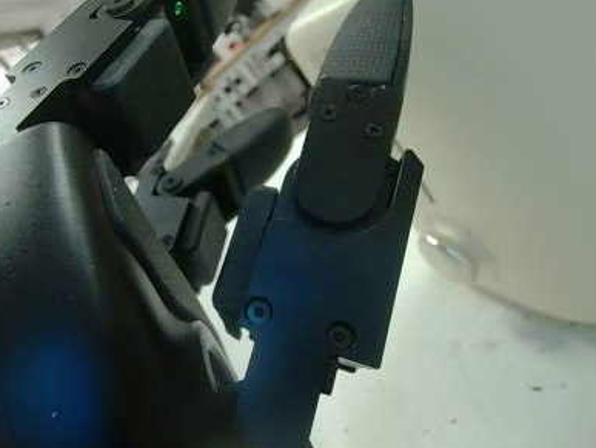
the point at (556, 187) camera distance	6.8 inches.
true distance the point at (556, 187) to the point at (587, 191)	0.4 inches.
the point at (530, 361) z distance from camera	8.9 inches.
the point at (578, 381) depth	8.1 inches.
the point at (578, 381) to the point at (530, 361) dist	0.9 inches.
